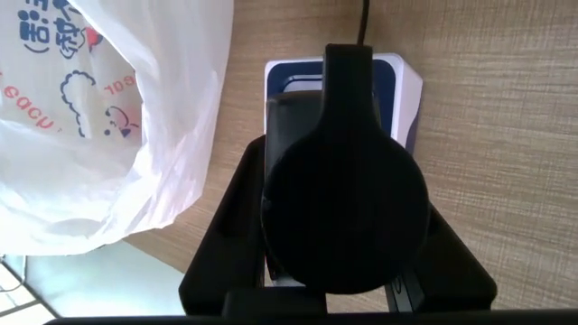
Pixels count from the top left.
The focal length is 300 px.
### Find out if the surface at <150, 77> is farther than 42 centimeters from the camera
no

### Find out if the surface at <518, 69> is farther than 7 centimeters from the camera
yes

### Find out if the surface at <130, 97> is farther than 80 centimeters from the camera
no

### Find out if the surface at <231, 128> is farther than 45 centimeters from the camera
no

